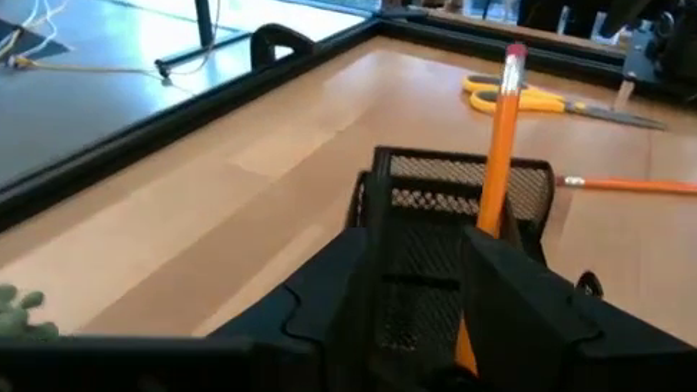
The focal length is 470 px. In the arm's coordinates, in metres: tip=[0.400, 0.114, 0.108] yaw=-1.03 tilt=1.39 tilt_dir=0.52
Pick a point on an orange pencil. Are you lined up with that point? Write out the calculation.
Orange pencil: pixel (500, 138)
Spot straight below the gripper: below the image
Gap right in the image ≈ 0.039 m
Gap up in the image ≈ 0.061 m
Image right, in the arm's axes = (cos(yaw), sin(yaw)) = (cos(-1.03), sin(-1.03)) = (0.515, -0.857)
Image up, in the arm's axes = (-sin(yaw), cos(yaw)) = (0.857, 0.515)
Move = gap right · image right + gap up · image up = 0.039 · (0.515, -0.857) + 0.061 · (0.857, 0.515) = (0.072, -0.002) m
New position = tip + move = (0.400, 0.114) + (0.072, -0.002) = (0.472, 0.112) m
Length of the move = √(0.072² + (-0.002)²) = 0.072 m
Lined up (within 0.02 m)? 0.072 ≥ 0.02, so no
